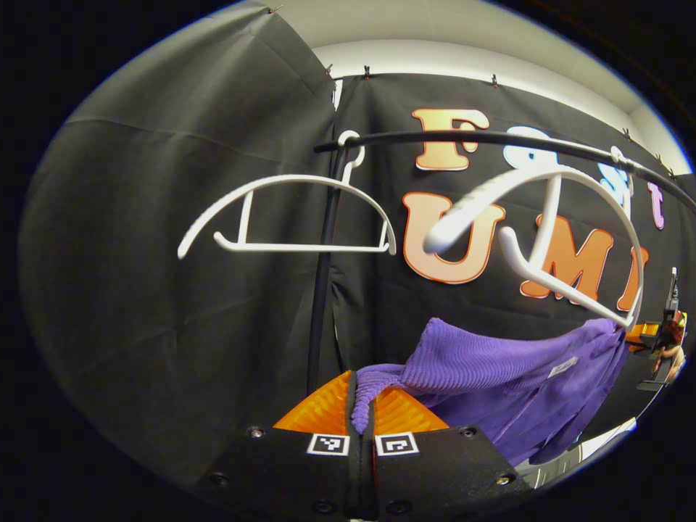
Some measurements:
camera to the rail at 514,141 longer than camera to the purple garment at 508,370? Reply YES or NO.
YES

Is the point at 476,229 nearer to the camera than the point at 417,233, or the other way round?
the point at 476,229

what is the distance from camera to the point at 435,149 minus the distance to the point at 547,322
18.6 centimetres

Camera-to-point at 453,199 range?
72.9 centimetres

